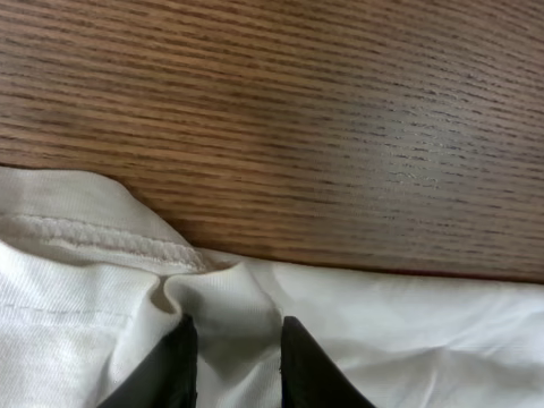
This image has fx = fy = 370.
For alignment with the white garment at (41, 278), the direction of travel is left.
